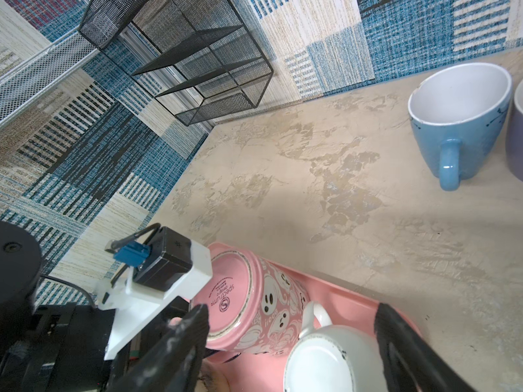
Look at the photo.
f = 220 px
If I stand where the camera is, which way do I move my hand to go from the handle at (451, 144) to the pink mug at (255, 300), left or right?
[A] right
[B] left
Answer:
[B]
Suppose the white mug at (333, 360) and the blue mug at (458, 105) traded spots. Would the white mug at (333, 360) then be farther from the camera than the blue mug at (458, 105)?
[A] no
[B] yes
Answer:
[B]
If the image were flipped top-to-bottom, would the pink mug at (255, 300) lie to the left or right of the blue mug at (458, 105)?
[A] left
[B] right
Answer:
[A]
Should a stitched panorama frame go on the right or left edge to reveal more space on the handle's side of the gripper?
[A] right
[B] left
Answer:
[A]
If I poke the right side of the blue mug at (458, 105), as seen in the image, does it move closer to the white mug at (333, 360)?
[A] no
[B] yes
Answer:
[B]
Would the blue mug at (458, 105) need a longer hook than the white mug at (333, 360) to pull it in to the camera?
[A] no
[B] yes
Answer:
[B]
